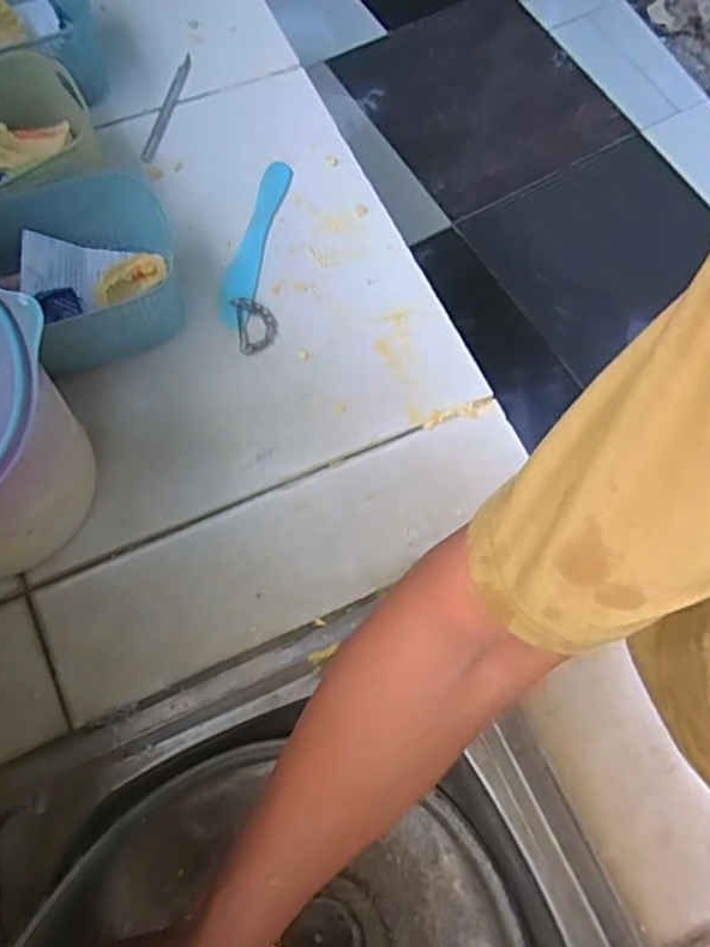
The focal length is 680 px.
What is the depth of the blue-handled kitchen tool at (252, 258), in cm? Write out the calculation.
Edge pixels: (269, 164), (251, 355)
True size across the line of sight ≈ 16.8 cm
Size in the image = √((269 − 251)² + (355 − 164)²) = 192 px
Distance from the camera = focal length × true size ÷ size in the image = 680 × 16.8 ÷ 192 = 59.5 cm
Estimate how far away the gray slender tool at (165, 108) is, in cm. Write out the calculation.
Edge pixels: (190, 54), (143, 163)
True size across the line of sight ≈ 11.3 cm
Size in the image = √((190 − 143)² + (163 − 54)²) = 119 px
Distance from the camera = focal length × true size ÷ size in the image = 680 × 11.3 ÷ 119 = 64.6 cm
